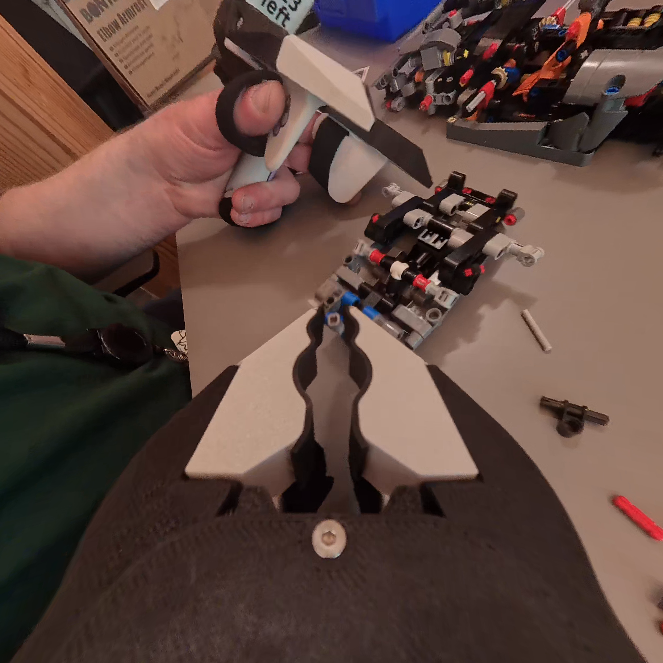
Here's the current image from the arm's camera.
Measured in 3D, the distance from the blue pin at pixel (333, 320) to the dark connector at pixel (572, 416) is 11.7 cm.
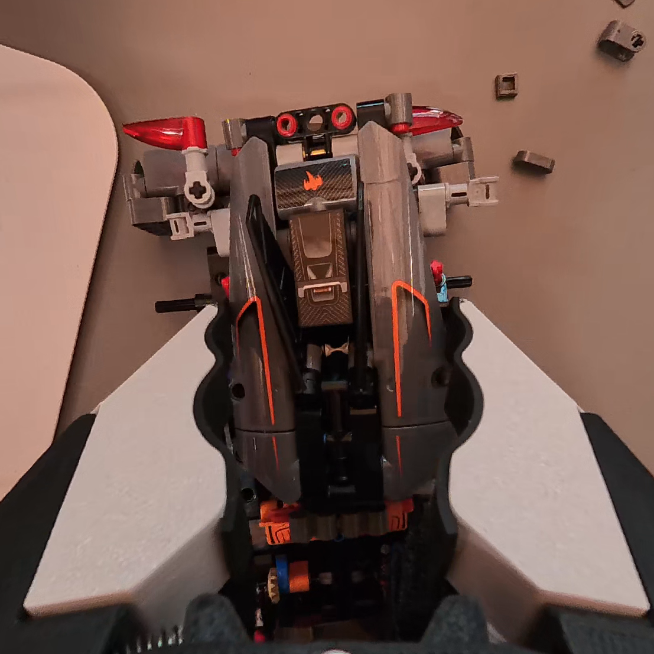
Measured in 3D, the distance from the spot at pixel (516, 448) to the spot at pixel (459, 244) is 13.1 cm.
